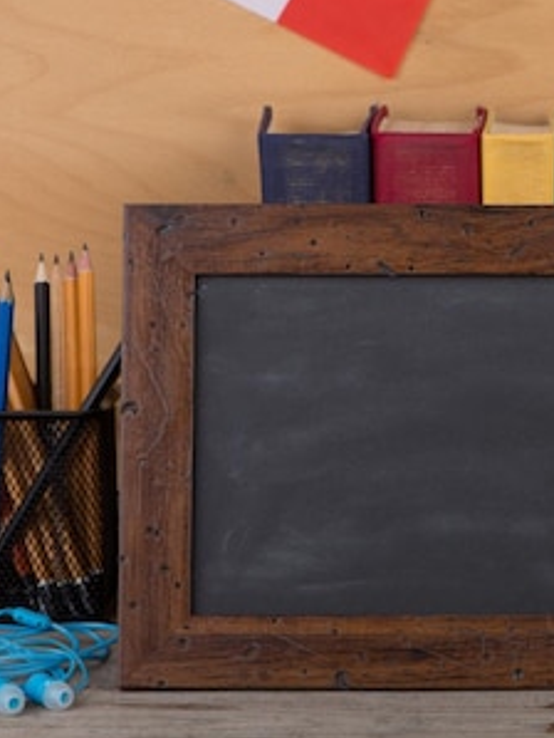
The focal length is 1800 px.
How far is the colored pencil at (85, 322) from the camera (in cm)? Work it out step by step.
Edges: (84, 243), (87, 395)
True span parallel to the image plane ≈ 8.9 cm
Span in pixels = √((87 - 84)² + (395 - 243)²) = 152 px
Distance from the camera = focal length · true span / span in pixels = 1800 · 8.9 / 152 = 105.4 cm
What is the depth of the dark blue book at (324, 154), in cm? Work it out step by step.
Edges: (257, 154), (371, 154)
True span parallel to the image plane ≈ 7.5 cm
Span in pixels = 371 - 257 = 114 px
Distance from the camera = focal length · true span / span in pixels = 1800 · 7.5 / 114 = 118.4 cm
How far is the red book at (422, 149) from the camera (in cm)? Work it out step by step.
Edges: (371, 155), (481, 155)
True span parallel to the image plane ≈ 7.2 cm
Span in pixels = 481 - 371 = 110 px
Distance from the camera = focal length · true span / span in pixels = 1800 · 7.2 / 110 = 117.8 cm
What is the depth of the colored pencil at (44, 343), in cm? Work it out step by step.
Edges: (41, 255), (41, 410)
True span parallel to the image plane ≈ 8.9 cm
Span in pixels = 410 - 255 = 155 px
Distance from the camera = focal length · true span / span in pixels = 1800 · 8.9 / 155 = 103.4 cm
